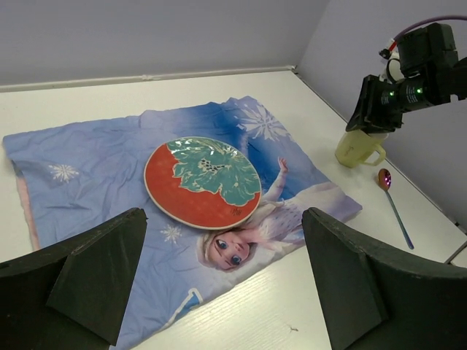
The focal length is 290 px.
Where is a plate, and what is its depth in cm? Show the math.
Location: (202, 181)
Endpoints: (150, 156), (255, 209)
Span in the image = sqrt((255 - 150)^2 + (209 - 156)^2) = 118 px
True span ≈ 21.4 cm
Distance = focal length * true span / span in the image = 290 * 21.4 / 118 = 52.6 cm
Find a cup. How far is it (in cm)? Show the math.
Location: (357, 148)
Endpoints: (336, 147), (385, 152)
Span in the image = sqrt((385 - 336)^2 + (152 - 147)^2) = 49 px
True span ≈ 11.6 cm
Distance = focal length * true span / span in the image = 290 * 11.6 / 49 = 68.7 cm
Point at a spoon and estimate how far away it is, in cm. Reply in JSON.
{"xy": [394, 204], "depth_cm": 66.1}
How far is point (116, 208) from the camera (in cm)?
44.8
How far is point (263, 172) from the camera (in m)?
0.59
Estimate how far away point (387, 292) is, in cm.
6.7
